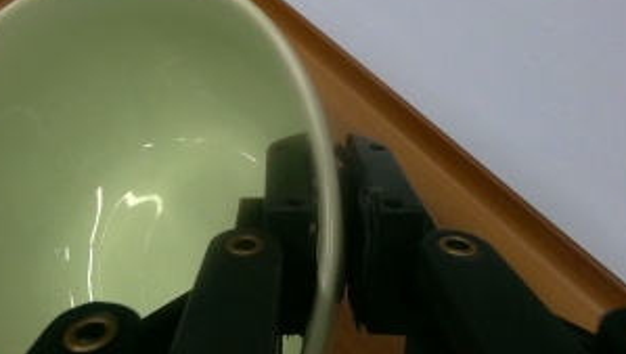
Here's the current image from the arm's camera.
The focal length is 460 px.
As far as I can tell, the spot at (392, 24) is 9.5 in from the camera.
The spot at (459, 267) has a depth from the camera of 2.6 in.
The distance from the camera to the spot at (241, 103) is 6.1 in.
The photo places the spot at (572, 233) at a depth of 7.6 in.
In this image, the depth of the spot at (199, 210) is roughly 6.5 in.
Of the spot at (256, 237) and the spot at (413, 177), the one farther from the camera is the spot at (413, 177).
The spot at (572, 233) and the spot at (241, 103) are 5.7 in apart.
